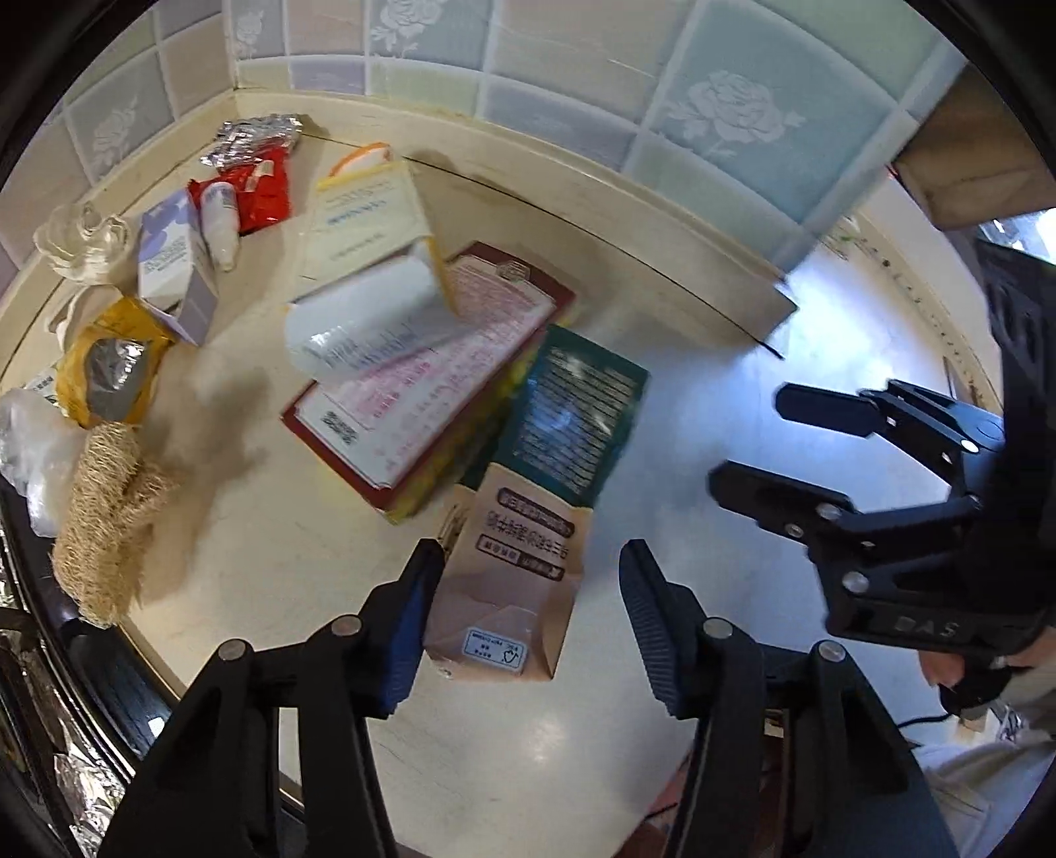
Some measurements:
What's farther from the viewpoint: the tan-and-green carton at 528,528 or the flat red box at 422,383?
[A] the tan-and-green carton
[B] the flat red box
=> [B]
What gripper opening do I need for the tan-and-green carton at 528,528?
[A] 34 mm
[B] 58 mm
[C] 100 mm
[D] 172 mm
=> [A]
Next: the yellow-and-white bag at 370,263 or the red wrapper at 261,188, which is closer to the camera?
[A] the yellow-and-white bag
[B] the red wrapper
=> [A]
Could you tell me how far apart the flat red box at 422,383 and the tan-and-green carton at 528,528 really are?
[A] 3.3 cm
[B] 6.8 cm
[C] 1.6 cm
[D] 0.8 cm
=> [B]
